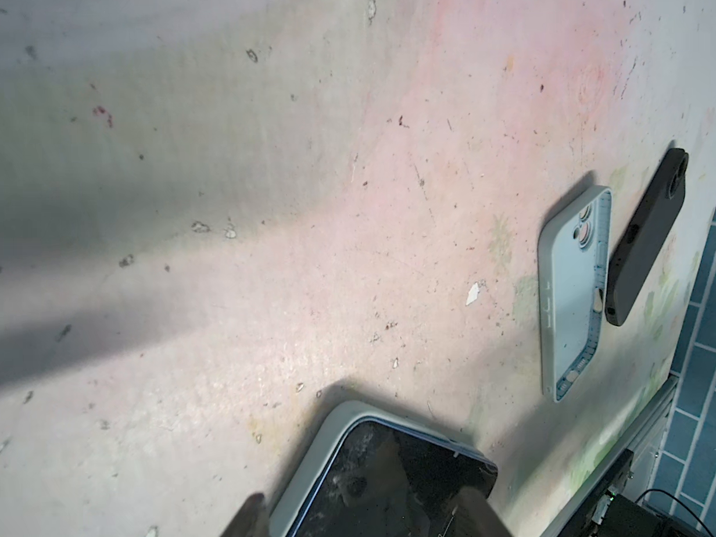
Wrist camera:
Question: Which sideways direction is toward the phone near (x=657, y=213) for the gripper, left or right?
Answer: Right

Question: Does the pale grey-blue silicone case near (x=571, y=264) lie within 50 cm of the gripper's fingertips in a direct line?
Answer: Yep

